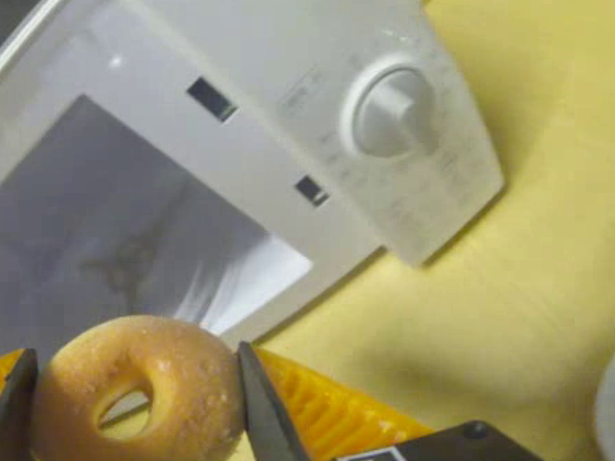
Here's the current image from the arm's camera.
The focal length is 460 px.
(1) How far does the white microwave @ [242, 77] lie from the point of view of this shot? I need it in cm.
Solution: 13.6cm
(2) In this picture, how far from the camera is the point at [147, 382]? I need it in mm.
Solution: 120mm
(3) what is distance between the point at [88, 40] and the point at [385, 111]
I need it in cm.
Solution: 11.3cm
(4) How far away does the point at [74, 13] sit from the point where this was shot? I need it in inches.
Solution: 4.6in
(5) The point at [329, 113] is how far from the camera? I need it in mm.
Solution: 160mm
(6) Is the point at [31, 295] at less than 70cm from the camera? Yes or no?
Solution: yes
